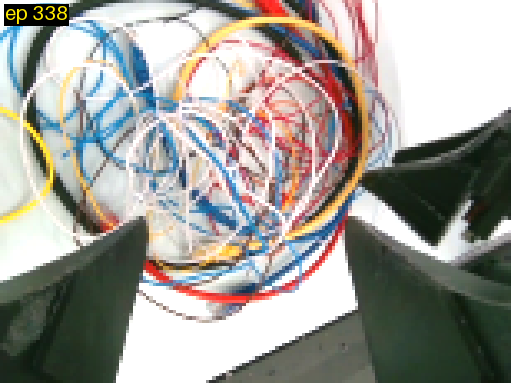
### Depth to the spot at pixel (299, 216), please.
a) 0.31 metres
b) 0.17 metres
a) 0.31 metres

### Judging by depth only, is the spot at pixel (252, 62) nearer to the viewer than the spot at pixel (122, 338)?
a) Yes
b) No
b) No

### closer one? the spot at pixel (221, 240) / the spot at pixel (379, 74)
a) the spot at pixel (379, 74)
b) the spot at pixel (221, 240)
b) the spot at pixel (221, 240)

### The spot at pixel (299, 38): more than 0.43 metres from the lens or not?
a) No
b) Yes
a) No

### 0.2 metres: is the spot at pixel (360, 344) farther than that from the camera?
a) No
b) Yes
b) Yes

